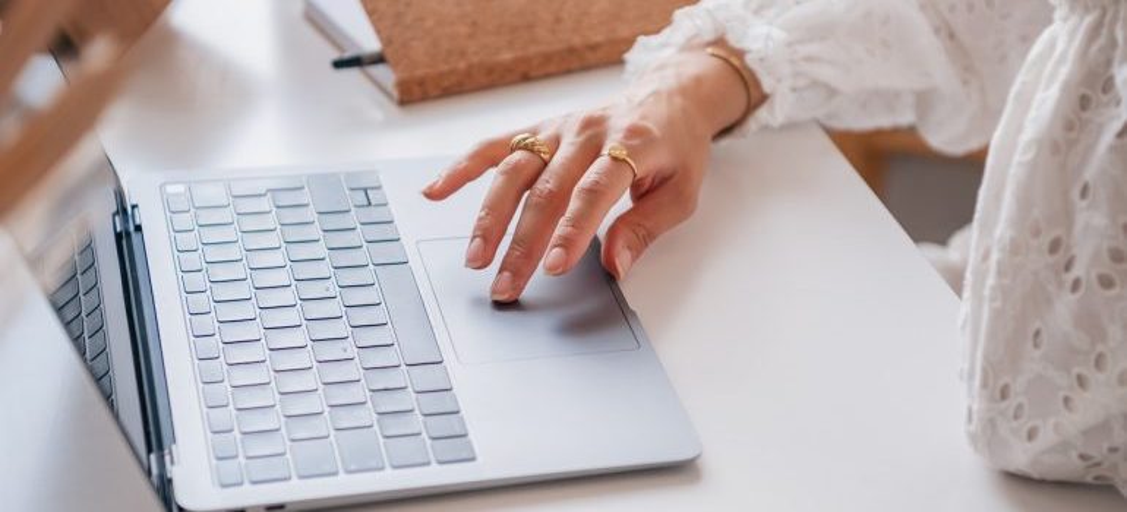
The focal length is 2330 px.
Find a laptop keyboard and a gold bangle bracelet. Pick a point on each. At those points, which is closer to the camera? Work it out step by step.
Laptop keyboard: pixel (308, 331), depth ≈ 160.0 cm
Gold bangle bracelet: pixel (742, 76), depth ≈ 191.3 cm
Depths: 160.0 < 191.3
Closer: laptop keyboard
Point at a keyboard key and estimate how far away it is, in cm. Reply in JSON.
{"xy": [409, 315], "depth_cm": 163.0}
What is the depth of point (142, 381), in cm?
155.0
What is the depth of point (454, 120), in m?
1.922
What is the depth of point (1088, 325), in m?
1.479
